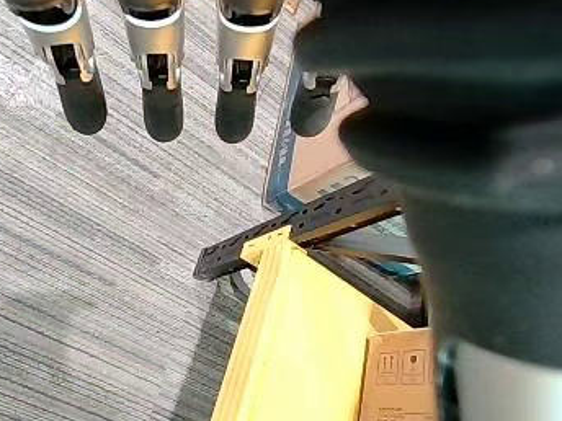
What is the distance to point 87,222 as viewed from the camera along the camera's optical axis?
63.1 centimetres

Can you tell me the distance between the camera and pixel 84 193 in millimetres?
636

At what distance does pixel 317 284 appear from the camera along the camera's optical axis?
1.920 feet

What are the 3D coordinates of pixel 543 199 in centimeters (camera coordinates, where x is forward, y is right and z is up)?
(4.7, 2.2, 0.1)

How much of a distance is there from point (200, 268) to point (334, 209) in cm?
25.5

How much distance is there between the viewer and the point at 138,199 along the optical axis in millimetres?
687

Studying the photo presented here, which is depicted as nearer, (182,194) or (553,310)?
(553,310)

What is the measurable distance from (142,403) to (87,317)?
13.5cm

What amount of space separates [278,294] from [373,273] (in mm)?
131

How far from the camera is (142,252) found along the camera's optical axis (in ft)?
2.213

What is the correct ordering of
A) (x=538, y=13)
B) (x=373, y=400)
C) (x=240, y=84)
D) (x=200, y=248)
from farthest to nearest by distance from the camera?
(x=200, y=248)
(x=373, y=400)
(x=240, y=84)
(x=538, y=13)

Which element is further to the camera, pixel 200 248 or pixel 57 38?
pixel 200 248

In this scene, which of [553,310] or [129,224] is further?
[129,224]

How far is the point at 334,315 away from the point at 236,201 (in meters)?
0.288

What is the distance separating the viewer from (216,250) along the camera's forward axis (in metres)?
0.714

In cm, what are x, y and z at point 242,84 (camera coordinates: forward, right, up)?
(16.6, -1.3, 4.2)

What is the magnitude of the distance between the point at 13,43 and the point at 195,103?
0.930 feet

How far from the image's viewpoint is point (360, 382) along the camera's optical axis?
0.580 m

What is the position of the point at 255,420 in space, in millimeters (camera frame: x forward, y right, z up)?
(485, -26, -206)

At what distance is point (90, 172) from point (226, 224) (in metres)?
0.229

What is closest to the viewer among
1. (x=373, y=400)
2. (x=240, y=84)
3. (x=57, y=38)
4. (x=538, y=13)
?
(x=538, y=13)

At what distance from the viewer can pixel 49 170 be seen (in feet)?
2.015

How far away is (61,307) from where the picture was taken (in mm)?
587
